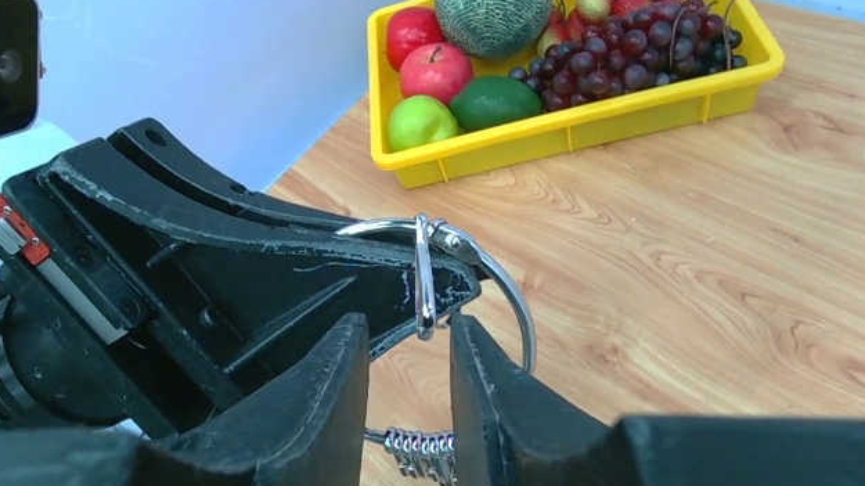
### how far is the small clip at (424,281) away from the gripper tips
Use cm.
2.5

